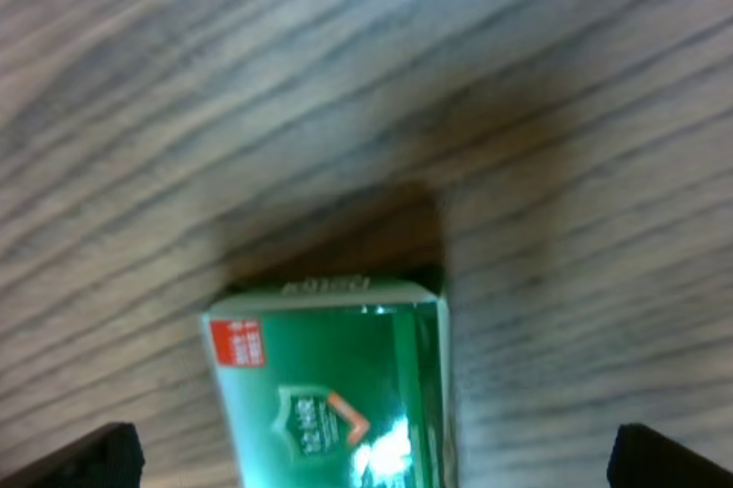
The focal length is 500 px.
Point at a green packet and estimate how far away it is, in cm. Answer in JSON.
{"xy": [330, 344], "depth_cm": 10.6}
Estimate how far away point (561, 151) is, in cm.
11.3
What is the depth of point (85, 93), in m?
0.118
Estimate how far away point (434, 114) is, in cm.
11.3
